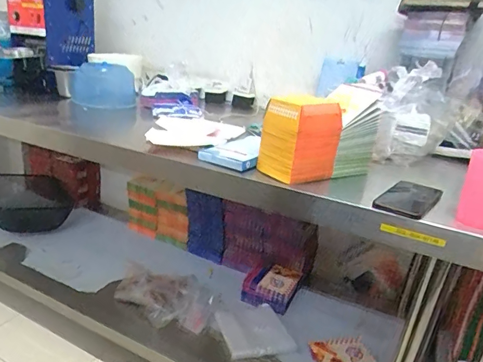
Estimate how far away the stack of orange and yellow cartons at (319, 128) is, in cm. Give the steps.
Endpoints: (261, 129), (378, 129)
Real size ≈ 24.2 cm
Size in pixels = 378 - 261 = 117 px
Focal length ≈ 410 px
Depth = focal length × real size / size in pixels = 410 × 24.2 / 117 = 84.8 cm
